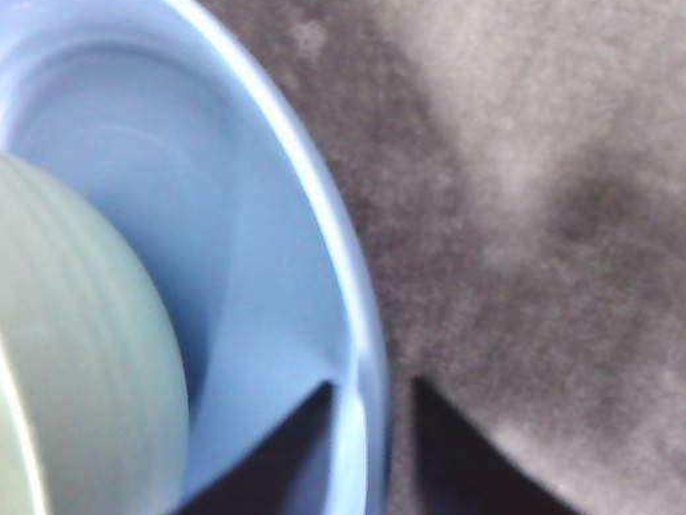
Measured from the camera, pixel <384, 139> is 12.2 cm away.
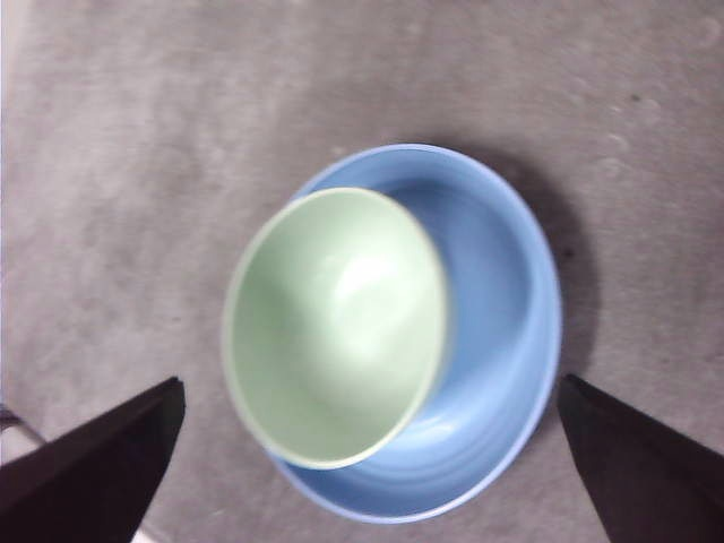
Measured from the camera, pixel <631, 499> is 9.3 cm away.
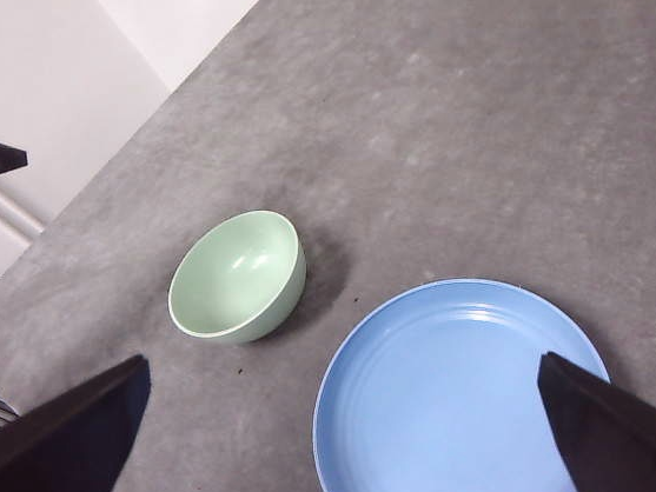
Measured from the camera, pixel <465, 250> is 45.2 cm away.
